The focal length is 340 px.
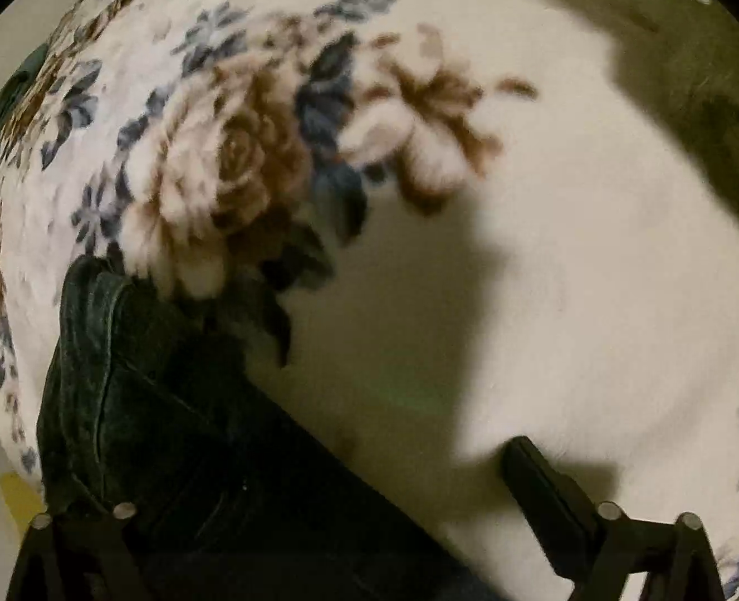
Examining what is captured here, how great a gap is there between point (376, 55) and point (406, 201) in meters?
0.074

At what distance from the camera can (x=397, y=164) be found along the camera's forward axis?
0.113 metres

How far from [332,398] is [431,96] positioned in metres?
0.118

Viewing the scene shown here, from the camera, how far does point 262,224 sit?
0.388 feet

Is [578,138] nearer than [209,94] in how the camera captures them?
Yes

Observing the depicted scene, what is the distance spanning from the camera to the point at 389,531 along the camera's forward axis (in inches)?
3.90

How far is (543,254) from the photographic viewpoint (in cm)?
10.4

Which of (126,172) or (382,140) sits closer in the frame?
(382,140)

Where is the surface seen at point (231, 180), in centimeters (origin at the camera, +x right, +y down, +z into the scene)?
(-5.3, -4.8, 12.1)

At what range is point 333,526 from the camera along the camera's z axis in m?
0.097

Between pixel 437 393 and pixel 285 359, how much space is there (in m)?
0.052

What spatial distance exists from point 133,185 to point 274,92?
82mm

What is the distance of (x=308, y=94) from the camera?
4.78 inches

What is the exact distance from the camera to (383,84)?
0.117m

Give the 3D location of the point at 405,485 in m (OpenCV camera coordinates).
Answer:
(0.012, 0.061, 0.102)

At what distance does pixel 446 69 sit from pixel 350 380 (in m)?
0.127

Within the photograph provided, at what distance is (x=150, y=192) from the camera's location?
0.424ft

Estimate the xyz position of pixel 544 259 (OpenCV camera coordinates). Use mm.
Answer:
(58, -15, 103)

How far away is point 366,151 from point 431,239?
40mm

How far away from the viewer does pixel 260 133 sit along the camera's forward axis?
0.121 meters

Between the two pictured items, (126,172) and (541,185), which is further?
(126,172)
